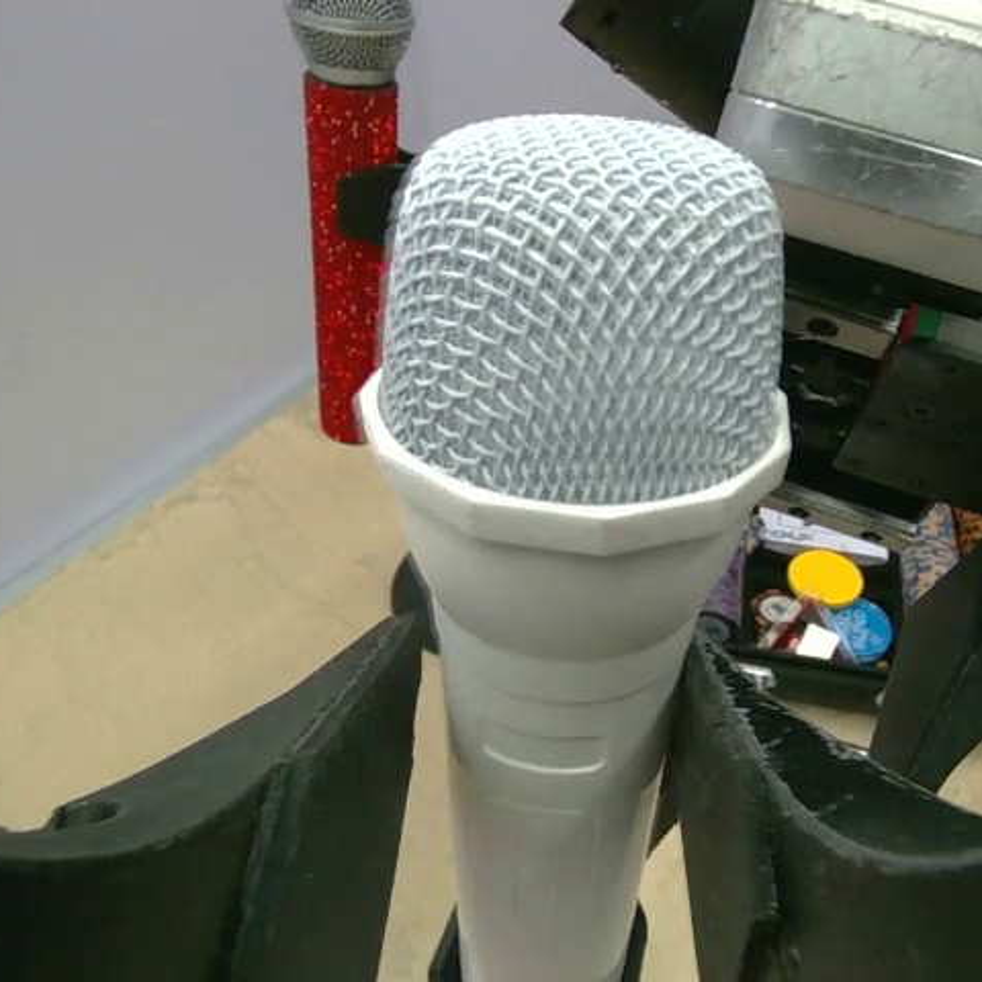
**Looking at this frame, how far are the fingertips from the white microphone @ (571,404) in m?**
Roughly 0.07 m.

